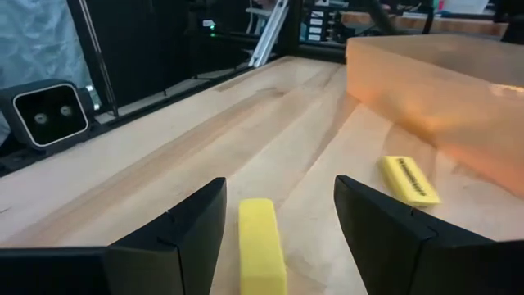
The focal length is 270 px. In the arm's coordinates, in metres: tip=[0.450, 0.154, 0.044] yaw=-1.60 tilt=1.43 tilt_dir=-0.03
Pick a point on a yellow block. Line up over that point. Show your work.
Yellow block: at (262, 244)
Where the gripper would land: (282, 257)
Offset right in the picture ≈ -0.010 m
Offset up in the picture ≈ 0.008 m
Picture right, in the arm's axes = (cos(yaw), sin(yaw)) = (cos(-1.60), sin(-1.60)) = (-0.029, -1.000)
Picture up, in the arm's axes = (-sin(yaw), cos(yaw)) = (1.000, -0.029)
Move = offset right · picture right + offset up · picture up = -0.010 · (-0.029, -1.000) + 0.008 · (1.000, -0.029) = (0.008, 0.010) m
Goal = tip + move = (0.450, 0.154) + (0.008, 0.010) = (0.458, 0.164) m
Distance to move = √(0.008² + 0.010²) = 0.013 m
Lined up to begin with (within 0.02 m)? 0.013 < 0.02, so yes
